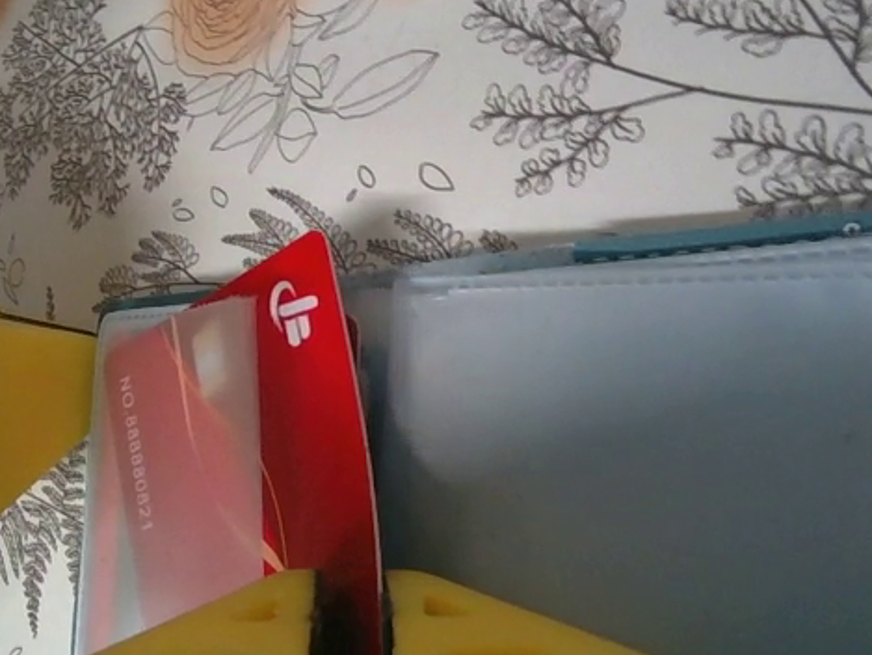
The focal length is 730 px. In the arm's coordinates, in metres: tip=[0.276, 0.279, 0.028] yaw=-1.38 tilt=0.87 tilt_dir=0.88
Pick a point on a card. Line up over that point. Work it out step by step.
Card: at (328, 441)
Going straight down, the gripper lands at: (351, 605)
Gap right in the picture ≈ -0.001 m
Gap up in the picture ≈ 0.022 m
Picture right, in the arm's axes = (cos(yaw), sin(yaw)) = (cos(-1.38), sin(-1.38)) = (0.190, -0.982)
Picture up, in the arm's axes = (-sin(yaw), cos(yaw)) = (0.982, 0.190)
Move = gap right × picture right + gap up × picture up = -0.001 × (0.190, -0.982) + 0.022 × (0.982, 0.190) = (0.021, 0.005) m
New position = tip + move = (0.276, 0.279) + (0.021, 0.005) = (0.297, 0.284) m
Length of the move = √(0.021² + 0.005²) = 0.022 m
Already lined up (within 0.02 m)? 0.022 ≥ 0.02, so no
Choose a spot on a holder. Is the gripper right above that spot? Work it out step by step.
Holder: at (634, 479)
Going straight down, the gripper lands at: (351, 605)
Gap right in the picture ≈ 0.035 m
Gap up in the picture ≈ 0.016 m
Picture right, in the arm's axes = (cos(yaw), sin(yaw)) = (cos(-1.38), sin(-1.38)) = (0.190, -0.982)
Picture up, in the arm's axes = (-sin(yaw), cos(yaw)) = (0.982, 0.190)
Move = gap right × picture right + gap up × picture up = 0.035 × (0.190, -0.982) + 0.016 × (0.982, 0.190) = (0.022, -0.031) m
New position = tip + move = (0.276, 0.279) + (0.022, -0.031) = (0.298, 0.248) m
Length of the move = √(0.022² + (-0.031)²) = 0.038 m
Lined up (within 0.02 m)? 0.038 ≥ 0.02, so no
